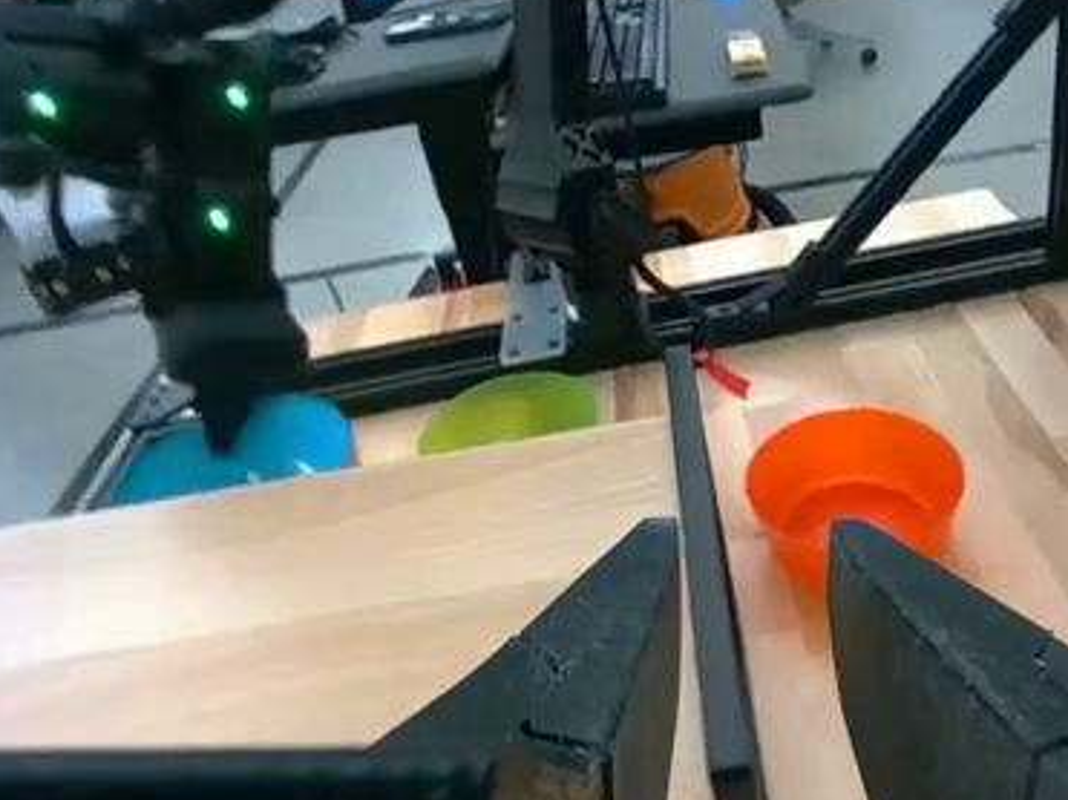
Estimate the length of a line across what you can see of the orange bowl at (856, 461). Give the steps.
Real size ≈ 11.5 cm
Opposite edges: (761, 522), (960, 461)
Size in pixels = √((960 − 761)² + (522 − 461)²) = 208 px
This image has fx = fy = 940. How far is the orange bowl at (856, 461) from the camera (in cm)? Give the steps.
Depth = focal length × real size ÷ size in pixels = 940 × 11.5 ÷ 208 = 52.0 cm
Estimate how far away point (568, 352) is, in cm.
70.6
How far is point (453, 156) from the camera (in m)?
1.032
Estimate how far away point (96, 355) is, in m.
2.784
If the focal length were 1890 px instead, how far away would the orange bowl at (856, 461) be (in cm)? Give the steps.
Depth = focal length × real size ÷ size in pixels = 1890 × 11.5 ÷ 208 = 104.5 cm
